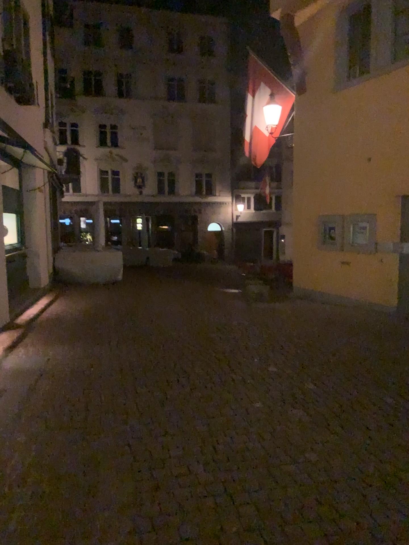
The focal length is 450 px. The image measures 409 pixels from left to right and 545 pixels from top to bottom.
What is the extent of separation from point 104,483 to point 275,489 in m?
0.98

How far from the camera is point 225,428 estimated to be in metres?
3.35

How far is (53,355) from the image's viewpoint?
16.4ft

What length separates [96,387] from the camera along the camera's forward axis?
412 cm

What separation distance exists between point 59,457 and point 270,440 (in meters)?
1.41

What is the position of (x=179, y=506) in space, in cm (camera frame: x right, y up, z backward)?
(-13, -128, -242)

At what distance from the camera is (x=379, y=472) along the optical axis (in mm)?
2748

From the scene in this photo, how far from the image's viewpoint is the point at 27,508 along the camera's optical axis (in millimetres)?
2365

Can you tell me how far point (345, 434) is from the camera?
3254 mm

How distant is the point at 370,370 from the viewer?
15.4ft

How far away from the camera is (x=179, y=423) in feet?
11.2

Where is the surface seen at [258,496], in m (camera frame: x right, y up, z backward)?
(0.30, -1.27, -2.51)

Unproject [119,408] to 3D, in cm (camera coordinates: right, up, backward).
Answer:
(-68, -115, -367)

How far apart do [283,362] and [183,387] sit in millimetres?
1319

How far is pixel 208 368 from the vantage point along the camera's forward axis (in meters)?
4.73
